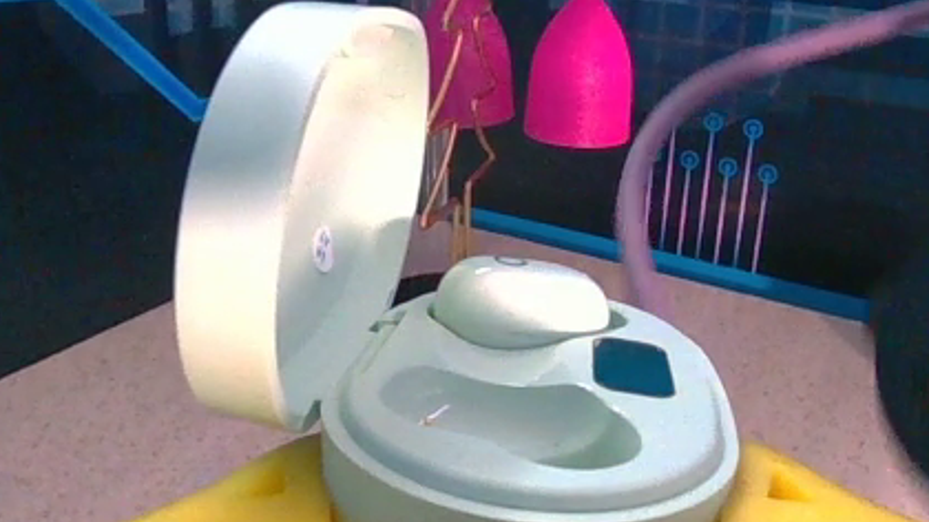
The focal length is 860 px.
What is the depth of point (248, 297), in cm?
6.5
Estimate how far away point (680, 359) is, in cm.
9.0
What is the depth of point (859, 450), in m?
0.533
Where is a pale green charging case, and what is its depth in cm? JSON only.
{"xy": [538, 507], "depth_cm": 6.5}
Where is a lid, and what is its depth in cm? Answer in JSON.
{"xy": [284, 213], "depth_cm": 6.4}
